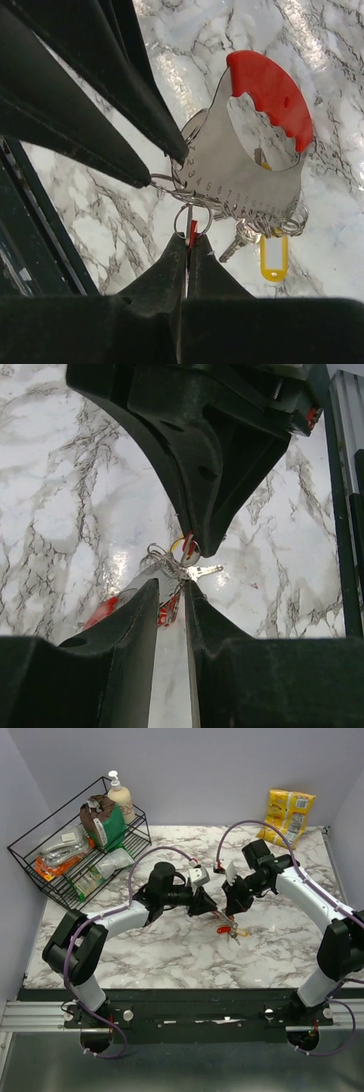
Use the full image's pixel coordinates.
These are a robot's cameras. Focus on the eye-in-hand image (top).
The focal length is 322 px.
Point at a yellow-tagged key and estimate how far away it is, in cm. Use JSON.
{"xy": [272, 266], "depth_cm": 27.7}
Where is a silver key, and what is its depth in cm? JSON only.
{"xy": [234, 243], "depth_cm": 28.2}
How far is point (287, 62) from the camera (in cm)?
23.5
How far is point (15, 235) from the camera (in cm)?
36.6
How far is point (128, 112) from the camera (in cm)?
9.2
